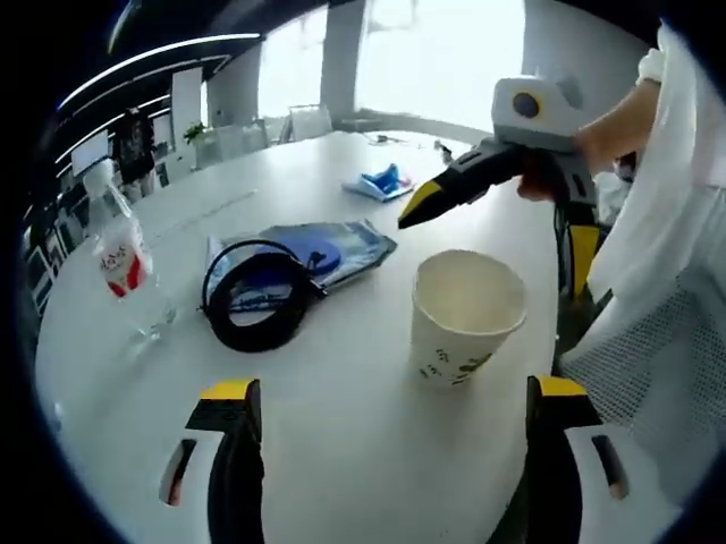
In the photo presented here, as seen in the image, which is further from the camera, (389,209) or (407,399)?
(389,209)

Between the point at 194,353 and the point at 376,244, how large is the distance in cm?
21.7

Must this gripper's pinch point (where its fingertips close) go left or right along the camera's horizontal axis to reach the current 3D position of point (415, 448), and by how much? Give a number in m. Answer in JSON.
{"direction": "right", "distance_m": 0.021}

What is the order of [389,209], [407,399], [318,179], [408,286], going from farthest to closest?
[318,179]
[389,209]
[408,286]
[407,399]

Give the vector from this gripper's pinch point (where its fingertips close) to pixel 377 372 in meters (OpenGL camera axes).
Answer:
(-0.005, -0.018, -0.045)

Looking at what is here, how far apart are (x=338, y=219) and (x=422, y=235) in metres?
0.128

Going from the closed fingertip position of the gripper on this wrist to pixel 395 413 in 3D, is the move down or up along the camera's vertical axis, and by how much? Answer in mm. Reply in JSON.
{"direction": "down", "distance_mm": 40}

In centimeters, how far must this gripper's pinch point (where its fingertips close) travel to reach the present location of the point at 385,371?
5.0

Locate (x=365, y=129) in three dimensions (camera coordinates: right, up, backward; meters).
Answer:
(-0.208, 1.470, -2.025)

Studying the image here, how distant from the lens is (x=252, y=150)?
157.1 cm

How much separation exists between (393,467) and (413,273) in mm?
192

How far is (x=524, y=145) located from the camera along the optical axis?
0.160 m

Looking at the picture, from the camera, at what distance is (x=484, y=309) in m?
0.159

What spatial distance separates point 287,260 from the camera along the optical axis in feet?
0.684

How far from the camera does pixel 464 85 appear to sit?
159.8 cm

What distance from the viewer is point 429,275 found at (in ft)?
0.476

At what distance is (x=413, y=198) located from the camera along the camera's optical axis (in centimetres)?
19.4

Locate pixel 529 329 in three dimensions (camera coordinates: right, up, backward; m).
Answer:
(0.144, -0.050, -0.210)

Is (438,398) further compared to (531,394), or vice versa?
(438,398)

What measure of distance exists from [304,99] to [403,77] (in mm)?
1627

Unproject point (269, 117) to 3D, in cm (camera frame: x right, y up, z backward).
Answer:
(-202.9, 280.3, -308.1)

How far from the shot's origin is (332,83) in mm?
2159

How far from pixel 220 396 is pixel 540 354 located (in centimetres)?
24.3

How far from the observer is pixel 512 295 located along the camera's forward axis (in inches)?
5.41

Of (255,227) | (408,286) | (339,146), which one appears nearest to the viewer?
(408,286)

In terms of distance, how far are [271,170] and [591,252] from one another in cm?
71.4

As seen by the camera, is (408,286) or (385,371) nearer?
(385,371)
